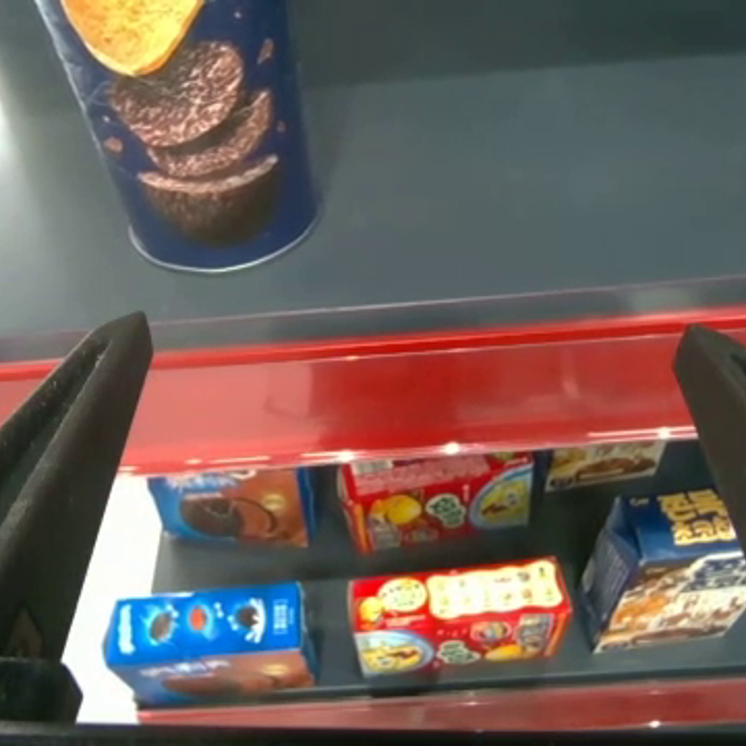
**Which would be the incorrect pick if the instruction was 'take the one on the left in this view', the blue can @ (177, 63) or the red shelf rail @ (546, 384)?**
The red shelf rail.

**After rotating the image 180 degrees, does the blue can @ (177, 63) appear to the left of the red shelf rail @ (546, 384)?**
No.

**If your eyes travel down the frame, which of the blue can @ (177, 63) or the red shelf rail @ (546, 384) is the final one they meet?**
The red shelf rail.

